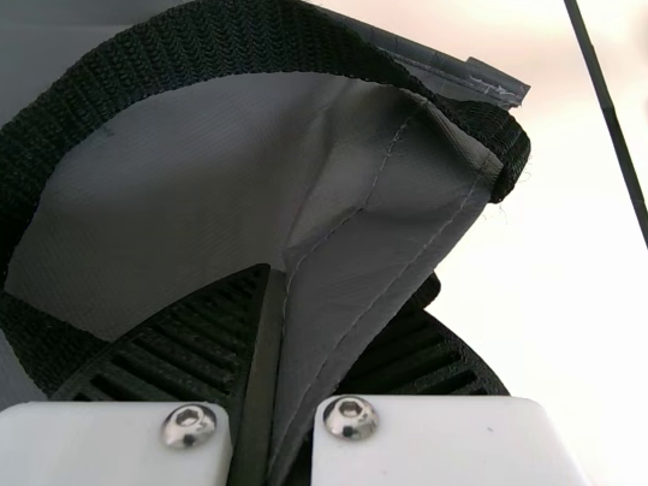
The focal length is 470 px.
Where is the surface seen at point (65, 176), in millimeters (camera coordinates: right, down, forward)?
(-146, -38, 264)

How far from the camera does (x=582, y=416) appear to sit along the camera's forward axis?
408 mm

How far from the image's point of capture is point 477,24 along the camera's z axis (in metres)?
0.449

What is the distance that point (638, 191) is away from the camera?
1.572ft

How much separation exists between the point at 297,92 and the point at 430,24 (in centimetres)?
19.6

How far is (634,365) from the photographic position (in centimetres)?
43.3

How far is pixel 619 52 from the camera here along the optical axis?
0.504 m

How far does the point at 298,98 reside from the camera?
312mm

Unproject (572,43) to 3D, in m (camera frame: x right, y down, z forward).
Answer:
(0.263, -0.210, 0.484)

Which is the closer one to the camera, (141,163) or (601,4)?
(141,163)

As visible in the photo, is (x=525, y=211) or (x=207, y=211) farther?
(x=525, y=211)

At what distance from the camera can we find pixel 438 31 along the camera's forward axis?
433 millimetres

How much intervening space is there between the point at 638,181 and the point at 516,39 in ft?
0.644

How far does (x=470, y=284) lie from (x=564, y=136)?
0.627 feet

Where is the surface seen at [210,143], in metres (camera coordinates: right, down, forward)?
(-0.062, -0.055, 0.259)

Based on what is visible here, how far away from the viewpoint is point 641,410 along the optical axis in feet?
1.398

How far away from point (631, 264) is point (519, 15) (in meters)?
0.274

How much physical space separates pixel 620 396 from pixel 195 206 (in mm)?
414

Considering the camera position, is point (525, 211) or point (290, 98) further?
point (525, 211)

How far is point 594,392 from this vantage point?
415mm

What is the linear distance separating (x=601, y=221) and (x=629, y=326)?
0.337ft
